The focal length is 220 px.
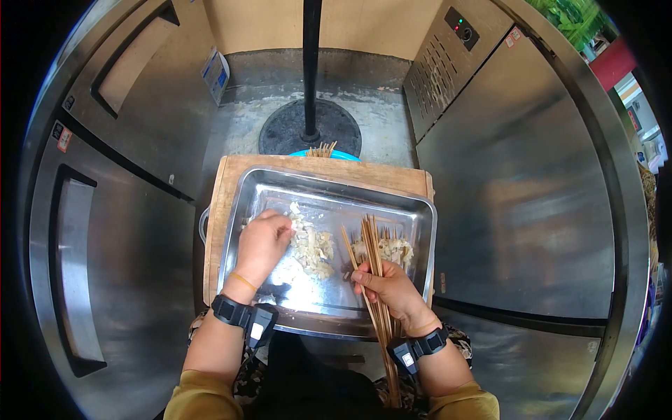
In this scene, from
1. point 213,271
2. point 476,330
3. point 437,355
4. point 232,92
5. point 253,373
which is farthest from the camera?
point 232,92

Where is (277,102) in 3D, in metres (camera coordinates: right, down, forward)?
(-0.307, -0.515, 0.850)

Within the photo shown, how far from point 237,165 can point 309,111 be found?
32.1 cm

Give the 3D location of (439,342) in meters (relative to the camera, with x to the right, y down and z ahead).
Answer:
(0.143, 0.193, 0.263)

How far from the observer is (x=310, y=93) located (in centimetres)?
53.5

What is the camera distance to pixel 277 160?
1.406 ft

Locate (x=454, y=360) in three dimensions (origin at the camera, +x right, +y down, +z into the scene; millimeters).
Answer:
(172, 228, 249)

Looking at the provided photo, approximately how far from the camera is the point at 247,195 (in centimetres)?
37.4

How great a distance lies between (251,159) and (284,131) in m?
0.412

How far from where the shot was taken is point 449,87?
514mm

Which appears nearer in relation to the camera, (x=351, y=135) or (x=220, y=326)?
(x=220, y=326)

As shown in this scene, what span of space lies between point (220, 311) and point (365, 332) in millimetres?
261

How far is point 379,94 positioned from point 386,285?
3.082ft

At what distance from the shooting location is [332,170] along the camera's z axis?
0.442 meters

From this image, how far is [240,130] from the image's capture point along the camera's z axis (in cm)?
80.3

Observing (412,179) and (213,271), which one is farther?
(412,179)

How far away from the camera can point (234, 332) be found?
242mm

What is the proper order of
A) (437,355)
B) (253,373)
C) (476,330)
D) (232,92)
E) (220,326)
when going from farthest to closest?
(232,92)
(476,330)
(253,373)
(437,355)
(220,326)

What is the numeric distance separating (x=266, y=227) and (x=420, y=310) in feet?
0.839

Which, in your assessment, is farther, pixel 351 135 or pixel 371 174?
pixel 351 135

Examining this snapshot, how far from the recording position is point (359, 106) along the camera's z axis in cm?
90.9

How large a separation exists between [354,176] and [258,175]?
0.639 ft

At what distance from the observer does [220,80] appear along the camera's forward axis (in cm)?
57.8
